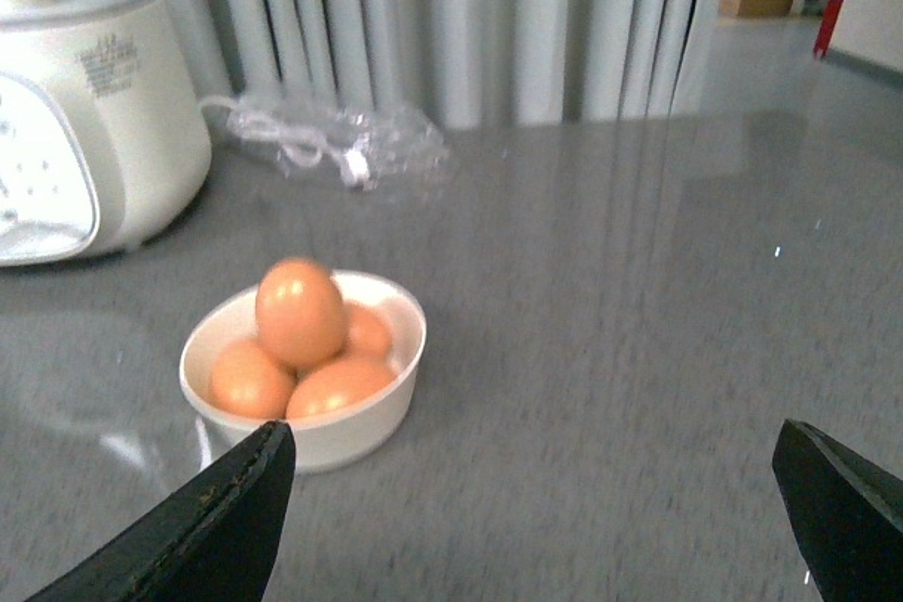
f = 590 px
Q: How far sideways must you move the gripper to be aligned with the white bowl at (320, 442) in mm?
A: Left: 78 millimetres
Q: In the gripper frame, what's the up/down move from the current aim to the white bowl at (320, 442) in mm?
A: Down: 113 millimetres
Q: What is the depth value of the white bowl at (320, 442) in mm?
A: 262 millimetres
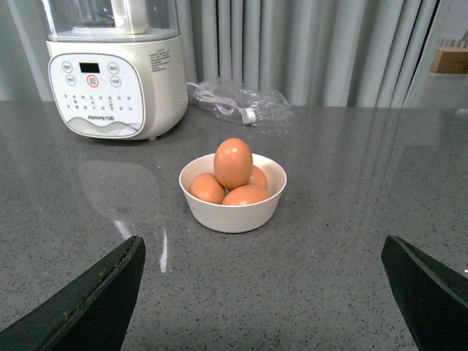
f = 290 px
Q: How far sideways must you move the gripper to be aligned with the white bowl at (232, 210) in mm?
A: Left: 10 millimetres
Q: What is the depth value of the white bowl at (232, 210) in mm?
A: 286 millimetres
